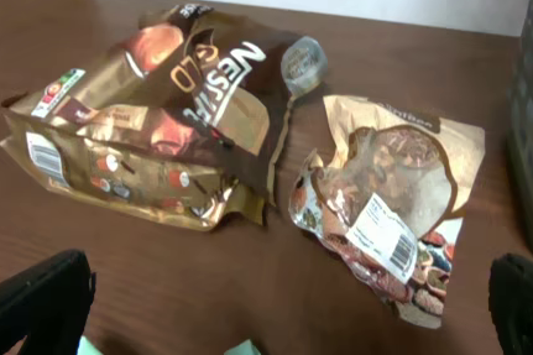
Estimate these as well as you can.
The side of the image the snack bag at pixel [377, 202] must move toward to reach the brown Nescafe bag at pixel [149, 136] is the left.
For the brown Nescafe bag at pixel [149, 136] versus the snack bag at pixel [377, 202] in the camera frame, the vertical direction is up.
